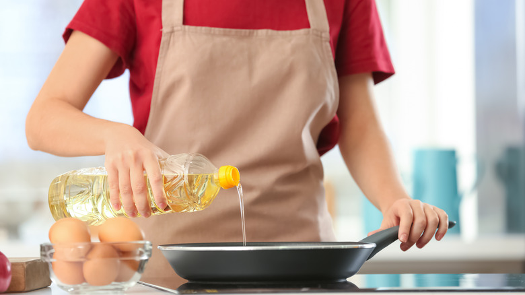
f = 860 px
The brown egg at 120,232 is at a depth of 3.3 ft.
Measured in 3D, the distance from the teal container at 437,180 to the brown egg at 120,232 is 5.0 ft.
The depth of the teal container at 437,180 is 7.8 ft.
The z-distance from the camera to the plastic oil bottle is 4.0 ft.
